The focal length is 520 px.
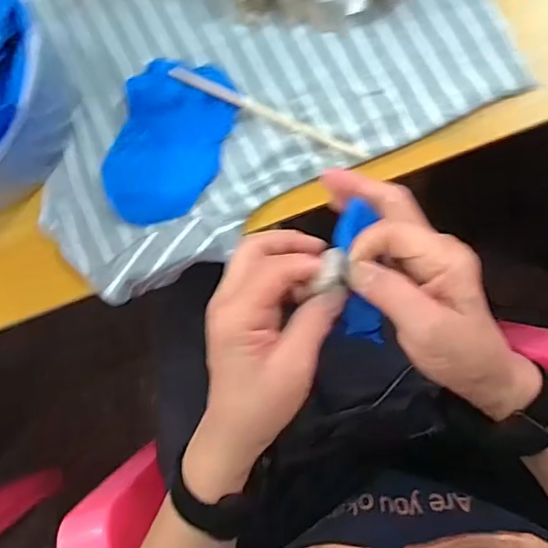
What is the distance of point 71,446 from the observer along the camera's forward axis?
39.83 inches

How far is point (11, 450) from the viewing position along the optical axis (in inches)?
38.95

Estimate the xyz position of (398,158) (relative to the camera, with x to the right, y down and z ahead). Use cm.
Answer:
(9.6, -9.0, 40.2)

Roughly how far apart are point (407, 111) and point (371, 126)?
29mm

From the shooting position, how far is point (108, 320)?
39.21 inches

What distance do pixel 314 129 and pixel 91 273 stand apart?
8.22 inches

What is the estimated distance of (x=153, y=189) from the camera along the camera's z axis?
1.338 feet

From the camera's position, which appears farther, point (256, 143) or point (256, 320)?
point (256, 143)

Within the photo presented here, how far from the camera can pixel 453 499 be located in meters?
0.352

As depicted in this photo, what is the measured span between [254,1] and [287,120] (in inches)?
4.00

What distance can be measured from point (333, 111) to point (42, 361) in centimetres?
79.7

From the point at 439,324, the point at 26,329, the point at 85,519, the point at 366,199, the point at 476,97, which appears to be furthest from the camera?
the point at 26,329

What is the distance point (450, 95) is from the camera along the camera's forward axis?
1.298ft

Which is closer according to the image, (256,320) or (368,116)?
(256,320)

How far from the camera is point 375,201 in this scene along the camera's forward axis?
33.2 centimetres

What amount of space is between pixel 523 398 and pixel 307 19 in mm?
319

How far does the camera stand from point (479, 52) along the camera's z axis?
15.59 inches

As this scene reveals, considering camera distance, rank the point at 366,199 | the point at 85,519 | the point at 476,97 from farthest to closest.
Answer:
the point at 85,519 → the point at 476,97 → the point at 366,199

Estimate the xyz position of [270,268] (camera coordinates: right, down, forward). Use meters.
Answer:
(-0.003, -0.004, 0.309)

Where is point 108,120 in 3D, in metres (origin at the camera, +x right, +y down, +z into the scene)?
(-0.138, -0.129, 0.423)

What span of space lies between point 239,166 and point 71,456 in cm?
83.2

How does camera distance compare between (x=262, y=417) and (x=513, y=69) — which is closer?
(x=262, y=417)

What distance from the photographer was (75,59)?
0.425 meters
